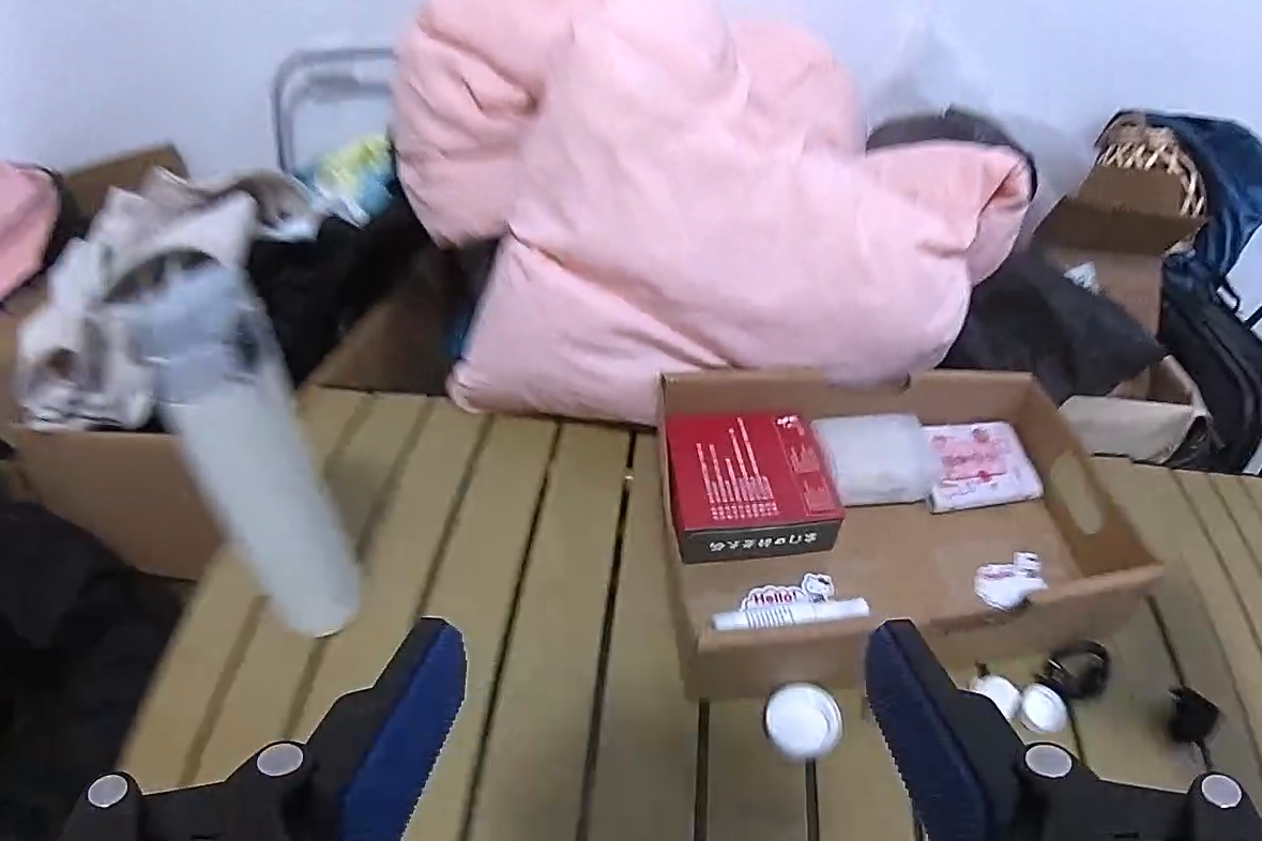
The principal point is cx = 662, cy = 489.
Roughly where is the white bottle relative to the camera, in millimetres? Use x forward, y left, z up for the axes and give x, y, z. (281, 188, -7)
